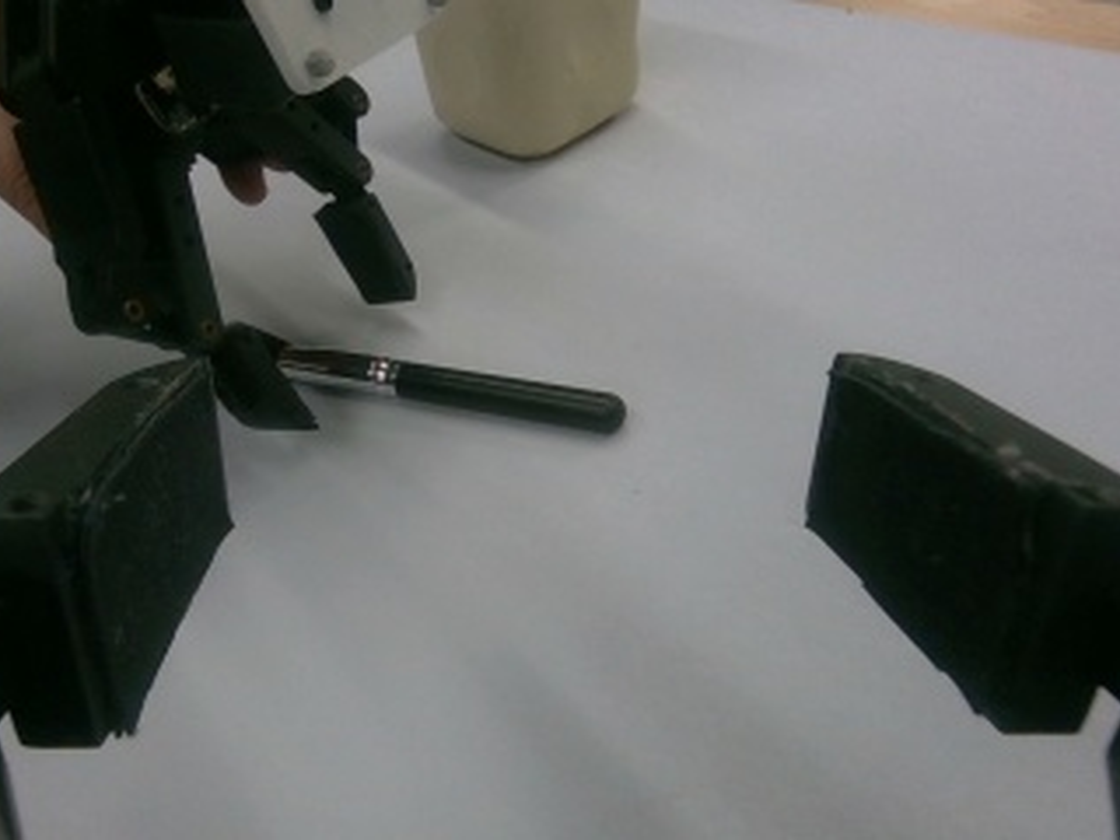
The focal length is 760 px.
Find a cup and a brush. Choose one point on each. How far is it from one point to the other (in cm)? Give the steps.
Cup: at (530, 68), depth: about 31.1 cm
Brush: at (495, 386), depth: about 24.0 cm
Gap in the image plane: about 13.5 cm
Depth gap = 31.1 - 24.0 = 7.1 cm
Total distance = sqrt(gap in the image plane^2 + depth gap^2) = sqrt(13.5^2 + 7.1^2) = 15.3 cm
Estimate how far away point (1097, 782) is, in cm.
14.4
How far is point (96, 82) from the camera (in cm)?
17.2
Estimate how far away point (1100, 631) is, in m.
0.070
